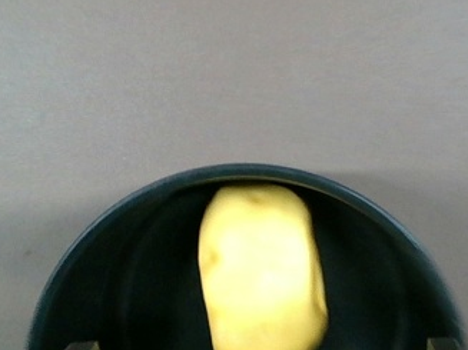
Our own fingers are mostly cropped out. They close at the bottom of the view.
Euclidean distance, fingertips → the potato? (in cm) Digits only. 7.5
